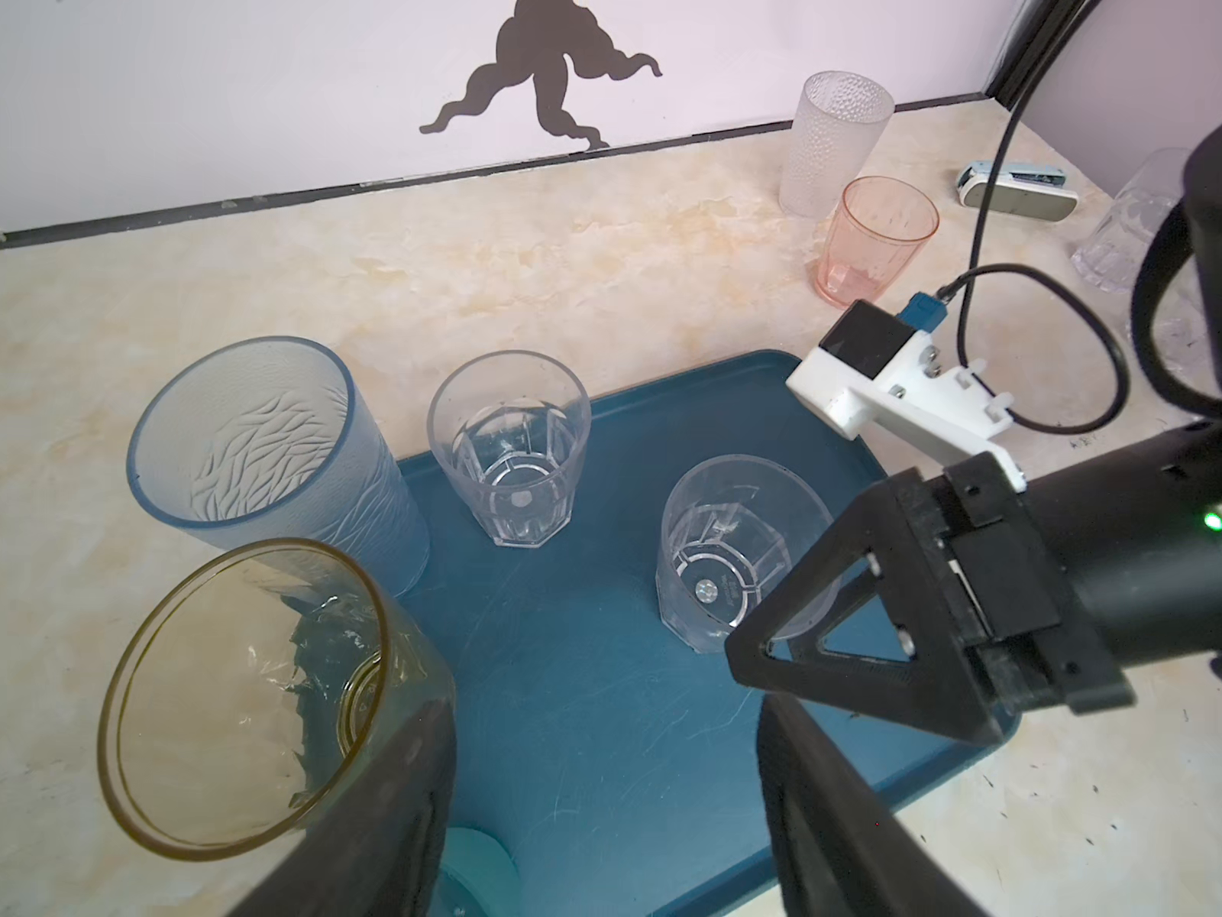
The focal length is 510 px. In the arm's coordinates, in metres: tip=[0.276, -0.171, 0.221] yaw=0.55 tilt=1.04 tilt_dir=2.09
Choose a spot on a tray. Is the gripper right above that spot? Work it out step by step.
Tray: pixel (606, 727)
Where the gripper would land: (582, 769)
Error right in the picture: about 0.012 m
Error up in the picture: about 0.018 m
Picture right, in the arm's axes = (cos(yaw), sin(yaw)) = (cos(0.55), sin(0.55)) = (0.853, 0.523)
Picture up, in the arm's axes = (-sin(yaw), cos(yaw)) = (-0.523, 0.853)
Move = error right * picture right + error up * picture up = 0.012 * (0.853, 0.523) + 0.018 * (-0.523, 0.853) = (0.001, 0.022) m
New position = tip + move = (0.276, -0.171) + (0.001, 0.022) = (0.277, -0.149) m
Length of the move = sqrt(0.001^2 + 0.022^2) = 0.022 m
Lined up (within 0.02 m)? 0.022 >= 0.02, so no
